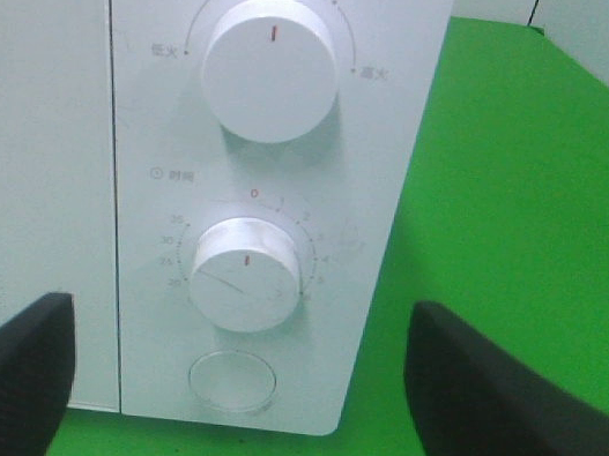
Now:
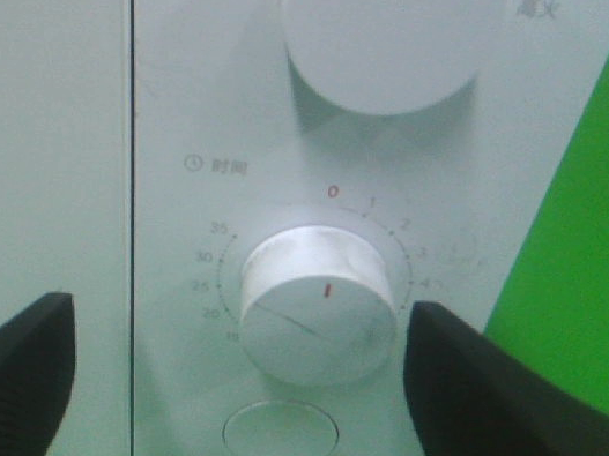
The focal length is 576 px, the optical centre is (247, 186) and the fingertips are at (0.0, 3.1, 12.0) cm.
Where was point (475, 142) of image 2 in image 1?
[346, 160]
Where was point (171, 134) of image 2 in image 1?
[140, 154]
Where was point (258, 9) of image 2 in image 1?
[193, 73]
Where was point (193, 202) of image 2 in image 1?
[158, 201]
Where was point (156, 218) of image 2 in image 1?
[132, 212]
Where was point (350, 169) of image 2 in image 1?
[265, 178]
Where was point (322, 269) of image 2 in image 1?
[243, 246]
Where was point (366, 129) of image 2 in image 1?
[271, 150]
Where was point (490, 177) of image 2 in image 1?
[360, 184]
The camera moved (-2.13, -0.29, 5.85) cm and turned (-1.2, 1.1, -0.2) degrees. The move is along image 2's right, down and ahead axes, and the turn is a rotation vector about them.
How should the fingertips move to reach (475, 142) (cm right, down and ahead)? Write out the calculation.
Match in image 1: (346, 160)
Lens distortion: small
Corrected for the turn = (346, 160) rotated by (1.2, -1.1, 0.2) degrees = (335, 148)
Shift in x = 335 − 475 = -140 px
Pixels from centre = 335 − 247 = 88 px
Depth = (focal length × move right − pixels from centre × move ahead) / shift = (576 × (-2.13) − 88 × 5.85) / (-140) = (-1226.88 − 514.8) / (-140) = -1741.68 / (-140) = 12.4 cm
Right of the camera = (x − centre x) × depth / focal length = (475 − 247) × 12.4 / 576 = 4.9 cm
Down from the camera = (y − centre y) × depth / focal length = (142 − 186) × 12.4 / 576 = -0.9 cm
From the fingertips = (right, down, depth) − fingertips = (4.9, -0.9, 12.4) − (0.0, 3.1, 12.0) = (4.9, -4.0, 0.4) cm
If I closed now, would that point be between the fingertips? no
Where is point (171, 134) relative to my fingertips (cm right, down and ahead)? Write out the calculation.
Match in image 1: (140, 154)
Lens distortion: small
Corrected for the turn = (140, 154) rotated by (1.2, -1.1, 0.2) degrees = (128, 141)
Shift in x = 128 − 171 = -43 px
Pixels from centre = 128 − 247 = -119 px
Depth = (focal length × move right − pixels from centre × move ahead) / shift = (576 × (-2.13) − (-119) × 5.85) / (-43) = (-1226.88 − (-696.15)) / (-43) = -530.73 / (-43) = 12.3 cm
Right of the camera = (x − centre x) × depth / focal length = (171 − 247) × 12.3 / 576 = -1.6 cm
Down from the camera = (y − centre y) × depth / focal length = (134 − 186) × 12.3 / 576 = -1.1 cm
From the fingertips = (right, down, depth) − fingertips = (-1.6, -1.1, 12.3) − (0.0, 3.1, 12.0) = (-1.6, -4.2, 0.3) cm
If I closed now, would that point be between the fingertips? no
